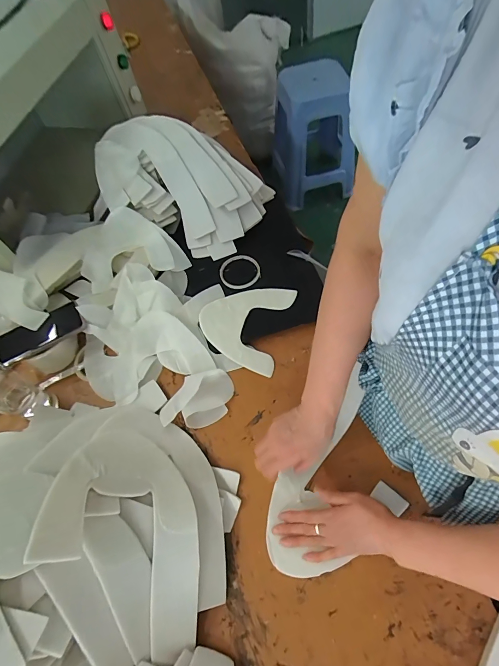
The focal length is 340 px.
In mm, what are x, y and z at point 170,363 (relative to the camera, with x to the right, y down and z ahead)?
(-144, 67, 647)

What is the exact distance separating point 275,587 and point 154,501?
0.215 metres

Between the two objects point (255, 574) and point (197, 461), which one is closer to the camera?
point (255, 574)

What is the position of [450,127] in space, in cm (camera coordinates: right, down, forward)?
(11.3, -11.0, 19.8)

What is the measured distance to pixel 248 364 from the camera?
2.096 ft

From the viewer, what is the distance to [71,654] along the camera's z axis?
35.9 cm

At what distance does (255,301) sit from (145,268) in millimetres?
227

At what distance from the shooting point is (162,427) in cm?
57.5

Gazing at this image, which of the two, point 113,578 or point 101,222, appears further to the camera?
point 101,222

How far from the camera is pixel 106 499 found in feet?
1.417

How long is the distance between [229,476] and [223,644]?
223 millimetres

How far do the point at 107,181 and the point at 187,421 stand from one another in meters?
0.531

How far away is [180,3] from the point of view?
60.77 inches

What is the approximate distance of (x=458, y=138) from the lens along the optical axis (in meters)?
0.198

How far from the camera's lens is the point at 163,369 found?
0.653 m

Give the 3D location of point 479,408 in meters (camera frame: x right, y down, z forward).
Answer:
(0.148, 0.050, 0.201)

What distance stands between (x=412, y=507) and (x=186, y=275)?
2.010 feet

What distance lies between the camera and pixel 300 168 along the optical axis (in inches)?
64.66

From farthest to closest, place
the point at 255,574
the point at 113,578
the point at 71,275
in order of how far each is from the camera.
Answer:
1. the point at 71,275
2. the point at 255,574
3. the point at 113,578

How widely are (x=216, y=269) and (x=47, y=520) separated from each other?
1.744 ft

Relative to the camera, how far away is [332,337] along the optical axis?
43.5 cm

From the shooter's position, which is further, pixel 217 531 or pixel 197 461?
pixel 197 461

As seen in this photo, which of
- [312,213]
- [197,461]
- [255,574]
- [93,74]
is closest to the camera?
[255,574]
